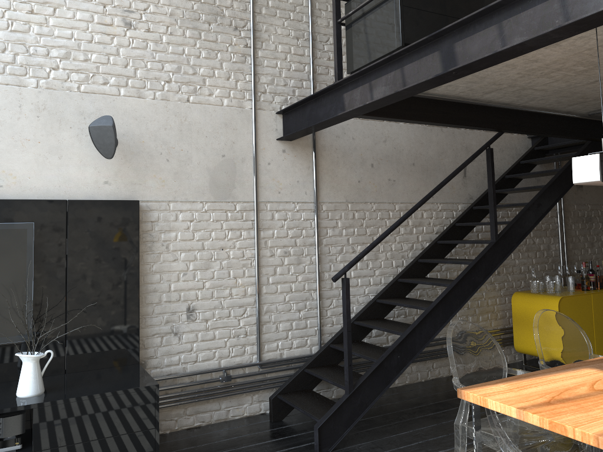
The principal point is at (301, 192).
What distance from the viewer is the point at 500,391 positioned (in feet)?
7.48

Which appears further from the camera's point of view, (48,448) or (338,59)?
(338,59)

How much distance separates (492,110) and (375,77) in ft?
4.77

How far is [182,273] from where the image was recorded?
4014mm

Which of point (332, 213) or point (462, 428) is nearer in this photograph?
point (462, 428)

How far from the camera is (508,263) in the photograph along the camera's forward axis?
570 cm

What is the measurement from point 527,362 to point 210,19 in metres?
4.75

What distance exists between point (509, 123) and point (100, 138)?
3.23 metres

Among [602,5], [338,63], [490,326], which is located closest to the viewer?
[602,5]

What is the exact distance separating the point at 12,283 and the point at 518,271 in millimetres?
4909

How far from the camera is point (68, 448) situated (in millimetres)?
2923

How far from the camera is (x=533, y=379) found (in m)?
2.46

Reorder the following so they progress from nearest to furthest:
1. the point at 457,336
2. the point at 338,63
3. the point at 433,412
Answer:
the point at 457,336 → the point at 338,63 → the point at 433,412

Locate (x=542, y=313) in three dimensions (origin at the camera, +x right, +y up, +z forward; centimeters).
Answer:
(146, -74, 316)

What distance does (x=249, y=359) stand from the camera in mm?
4210

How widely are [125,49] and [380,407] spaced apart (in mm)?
3501

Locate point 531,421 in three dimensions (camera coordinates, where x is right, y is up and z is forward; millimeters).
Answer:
(883, -879, 2001)

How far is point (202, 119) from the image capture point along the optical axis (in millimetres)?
4186

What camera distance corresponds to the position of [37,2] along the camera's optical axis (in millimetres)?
3689

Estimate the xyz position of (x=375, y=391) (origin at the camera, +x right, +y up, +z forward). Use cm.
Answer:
(52, -140, 367)

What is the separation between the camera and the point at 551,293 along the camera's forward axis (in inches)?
208

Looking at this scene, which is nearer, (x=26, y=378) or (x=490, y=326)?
(x=26, y=378)

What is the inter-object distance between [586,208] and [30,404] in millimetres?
6222
